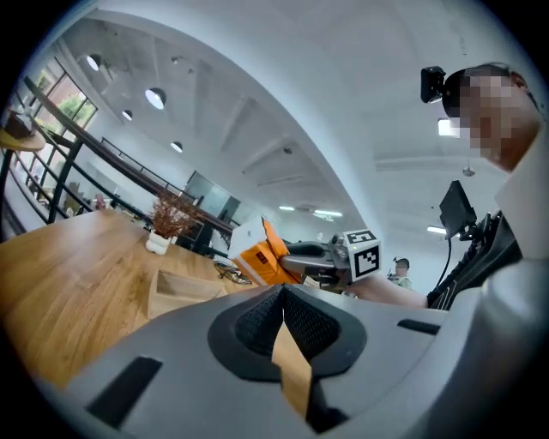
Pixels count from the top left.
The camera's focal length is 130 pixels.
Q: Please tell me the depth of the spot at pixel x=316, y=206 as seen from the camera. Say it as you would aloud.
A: Twenty-one feet
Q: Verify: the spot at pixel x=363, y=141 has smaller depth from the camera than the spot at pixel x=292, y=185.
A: Yes
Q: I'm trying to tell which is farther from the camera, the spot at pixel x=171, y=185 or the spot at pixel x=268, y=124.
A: The spot at pixel x=171, y=185
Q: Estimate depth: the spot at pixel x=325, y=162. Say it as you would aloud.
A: Six feet
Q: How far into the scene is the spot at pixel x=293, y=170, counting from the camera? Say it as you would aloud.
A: Sixteen feet
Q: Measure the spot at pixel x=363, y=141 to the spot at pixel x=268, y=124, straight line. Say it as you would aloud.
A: Nine feet
